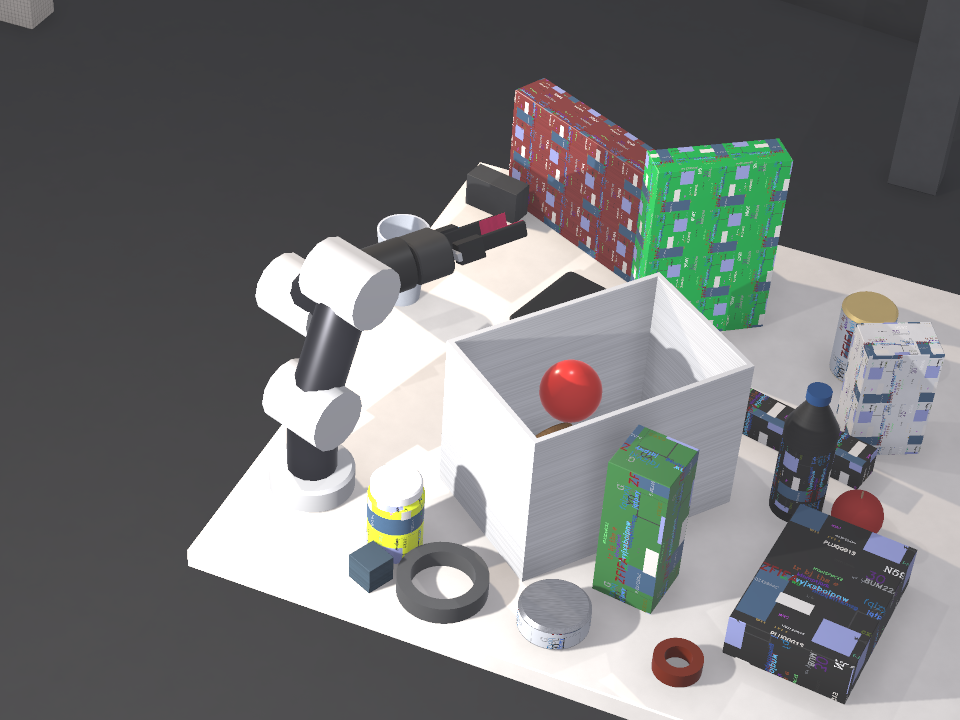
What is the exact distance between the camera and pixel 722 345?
7.713ft

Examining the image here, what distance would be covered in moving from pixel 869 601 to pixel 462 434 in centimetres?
51.0

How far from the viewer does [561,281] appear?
9.076 ft

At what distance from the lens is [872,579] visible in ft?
7.480

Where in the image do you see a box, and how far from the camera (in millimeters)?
(890, 385), 2458 millimeters

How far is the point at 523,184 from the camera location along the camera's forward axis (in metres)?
2.866

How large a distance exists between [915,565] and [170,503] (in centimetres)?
157.2

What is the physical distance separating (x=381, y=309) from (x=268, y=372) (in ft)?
5.117

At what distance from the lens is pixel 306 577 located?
7.606 ft

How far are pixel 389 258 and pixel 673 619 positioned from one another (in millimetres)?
552

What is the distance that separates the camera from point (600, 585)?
2317 mm

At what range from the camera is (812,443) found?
2.346 meters

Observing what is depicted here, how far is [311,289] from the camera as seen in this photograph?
89.88 inches

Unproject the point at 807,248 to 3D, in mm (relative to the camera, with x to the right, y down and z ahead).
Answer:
(698, -238, 4226)

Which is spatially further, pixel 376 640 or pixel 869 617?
pixel 376 640

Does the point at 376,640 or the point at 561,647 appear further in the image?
the point at 376,640

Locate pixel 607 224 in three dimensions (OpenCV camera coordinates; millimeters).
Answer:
(178, -189, 2768)

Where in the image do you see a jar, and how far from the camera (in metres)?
(396,509), 2.281 metres
